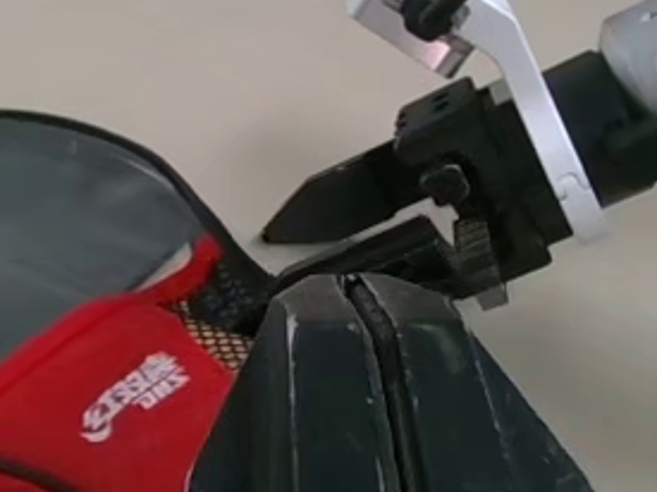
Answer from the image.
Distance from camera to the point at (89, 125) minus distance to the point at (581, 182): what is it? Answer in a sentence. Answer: The point at (89, 125) is 5.1 inches farther back.
